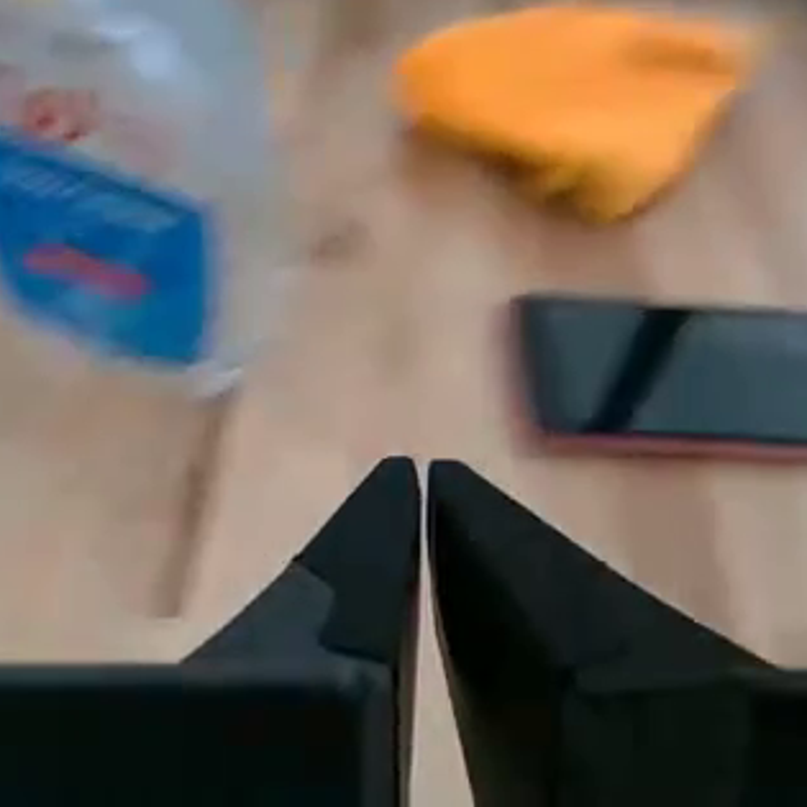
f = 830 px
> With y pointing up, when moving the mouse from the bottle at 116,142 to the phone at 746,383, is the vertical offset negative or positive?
negative
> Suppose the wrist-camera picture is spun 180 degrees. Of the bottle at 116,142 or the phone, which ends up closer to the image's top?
the phone
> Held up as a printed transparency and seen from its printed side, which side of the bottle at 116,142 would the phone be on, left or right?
right
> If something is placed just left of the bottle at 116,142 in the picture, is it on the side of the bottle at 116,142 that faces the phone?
no
